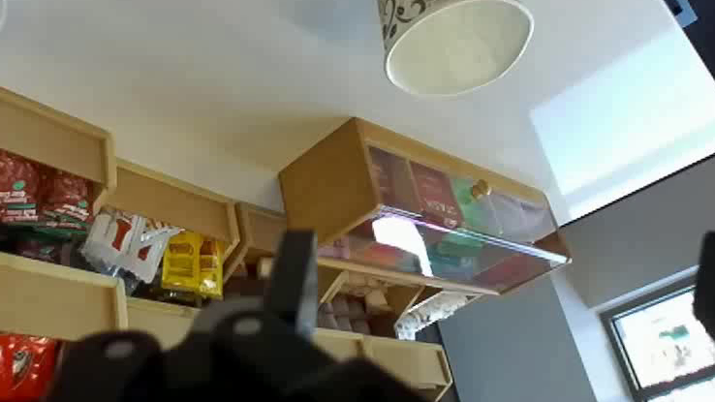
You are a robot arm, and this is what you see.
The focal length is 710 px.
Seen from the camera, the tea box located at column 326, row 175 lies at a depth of 65.7 centimeters.
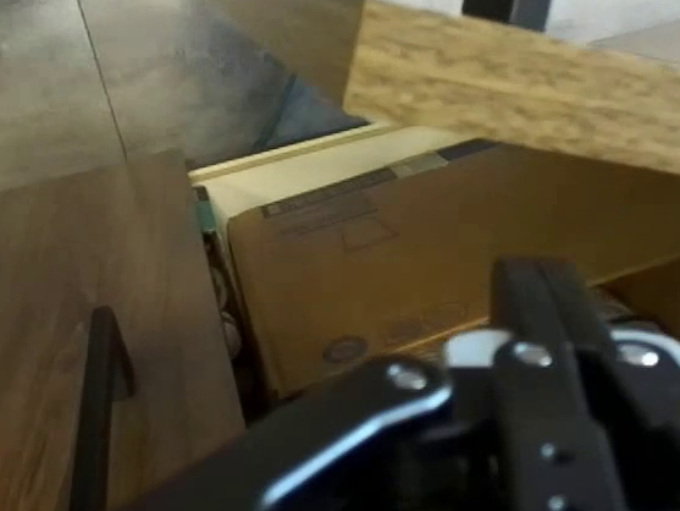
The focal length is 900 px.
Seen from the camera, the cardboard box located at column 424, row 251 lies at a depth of 64.3 centimeters.
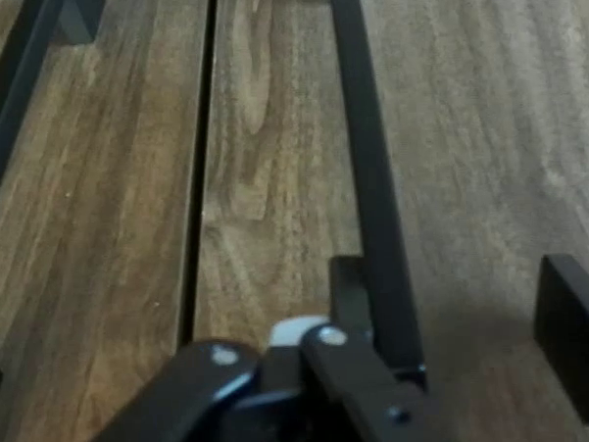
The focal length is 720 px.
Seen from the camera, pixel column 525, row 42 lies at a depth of 24.9 centimeters.
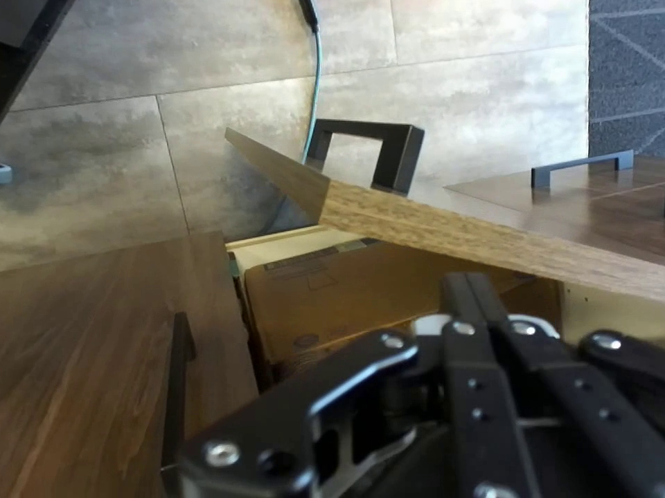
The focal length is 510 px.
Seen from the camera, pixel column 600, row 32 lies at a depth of 111.2 centimeters.
